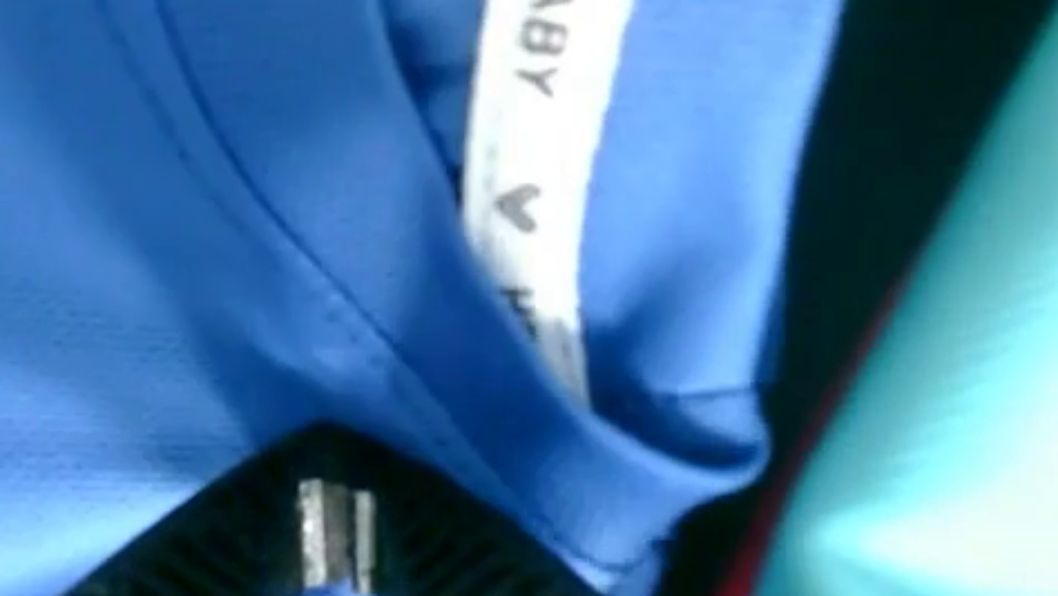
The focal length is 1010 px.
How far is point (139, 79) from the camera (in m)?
0.115
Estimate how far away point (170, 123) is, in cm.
11.6
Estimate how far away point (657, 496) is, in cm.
11.7
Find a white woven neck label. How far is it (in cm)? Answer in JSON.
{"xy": [561, 65], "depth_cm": 10.8}
